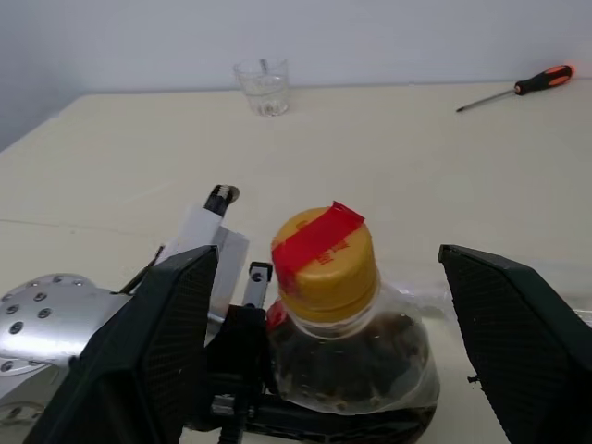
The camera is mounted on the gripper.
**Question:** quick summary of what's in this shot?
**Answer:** A clear bottle with a taped cap sits between dark gripper fingers over a pale table, next to some metal and black hardware, with a glass and a screwdriver further back.

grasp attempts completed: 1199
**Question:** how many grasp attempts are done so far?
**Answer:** 1199 grasp attempts

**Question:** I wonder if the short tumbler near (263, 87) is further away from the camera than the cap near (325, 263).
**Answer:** yes

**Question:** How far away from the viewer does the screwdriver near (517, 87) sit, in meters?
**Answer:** 0.528

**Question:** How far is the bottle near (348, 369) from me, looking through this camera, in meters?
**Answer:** 0.114

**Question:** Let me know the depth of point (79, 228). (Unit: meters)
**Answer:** 0.460

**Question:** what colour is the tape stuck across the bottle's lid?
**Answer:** The tape is red.

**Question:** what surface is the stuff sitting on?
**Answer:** a pale cream tabletop

